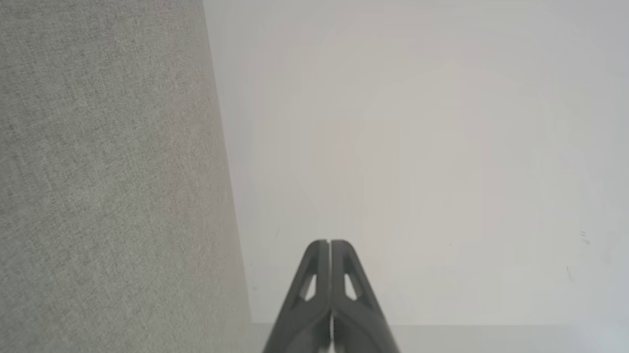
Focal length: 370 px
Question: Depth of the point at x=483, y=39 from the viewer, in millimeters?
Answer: 504

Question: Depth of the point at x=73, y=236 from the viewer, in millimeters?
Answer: 188

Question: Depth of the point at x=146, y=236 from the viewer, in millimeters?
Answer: 251

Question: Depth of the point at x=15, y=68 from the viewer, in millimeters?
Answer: 163

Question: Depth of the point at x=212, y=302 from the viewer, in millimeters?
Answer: 368

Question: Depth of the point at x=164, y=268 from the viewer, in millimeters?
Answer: 274

